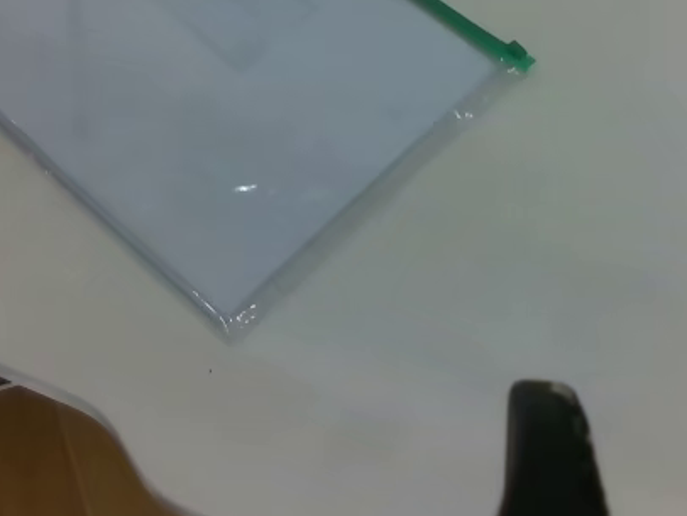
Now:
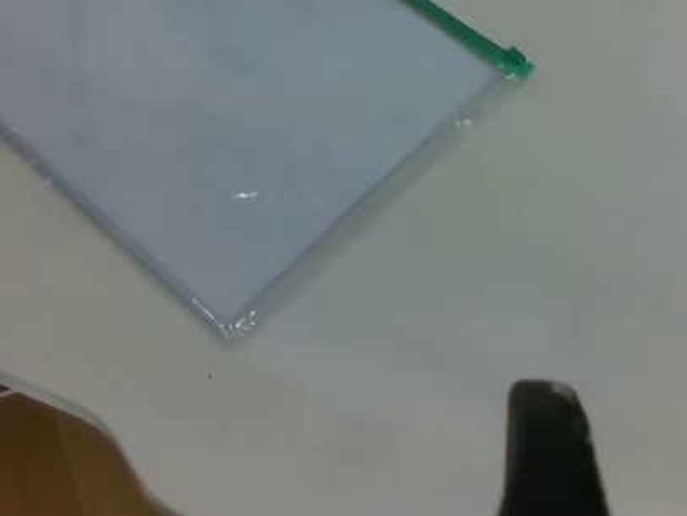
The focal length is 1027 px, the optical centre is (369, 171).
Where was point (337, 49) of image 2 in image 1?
[338, 43]
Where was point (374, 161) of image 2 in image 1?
[375, 155]
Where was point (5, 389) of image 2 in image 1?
[6, 383]
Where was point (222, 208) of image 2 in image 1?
[222, 202]
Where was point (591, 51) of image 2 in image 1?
[592, 45]
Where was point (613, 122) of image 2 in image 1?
[614, 117]
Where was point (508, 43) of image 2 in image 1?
[509, 37]
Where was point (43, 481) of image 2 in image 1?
[42, 474]
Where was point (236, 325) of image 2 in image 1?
[236, 318]
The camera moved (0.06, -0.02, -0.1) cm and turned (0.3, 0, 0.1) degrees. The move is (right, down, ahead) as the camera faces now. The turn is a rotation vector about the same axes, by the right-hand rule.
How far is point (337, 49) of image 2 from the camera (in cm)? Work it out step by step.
In image 1: (338, 43)
Lens distortion: small
With the camera's turn undone = (338, 43) rotated by (-0.3, 0, -0.1) degrees = (338, 49)
Parallax in x = 338 − 337 = 1 px, too small to triangulate
Depth ≈ 57.5 cm
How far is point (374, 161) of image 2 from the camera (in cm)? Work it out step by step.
In image 1: (375, 155)
Lens distortion: small
With the camera's turn undone = (375, 155) rotated by (-0.3, 0, -0.1) degrees = (375, 160)
Parallax in x = 375 − 374 = 1 px, too small to triangulate
Depth ≈ 54.0 cm
